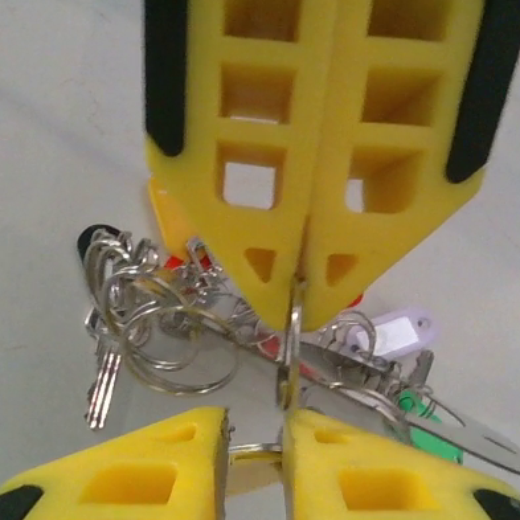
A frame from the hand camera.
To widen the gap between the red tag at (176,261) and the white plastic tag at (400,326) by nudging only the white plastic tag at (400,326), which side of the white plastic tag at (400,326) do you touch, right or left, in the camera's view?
left
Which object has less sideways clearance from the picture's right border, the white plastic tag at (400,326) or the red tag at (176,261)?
the white plastic tag
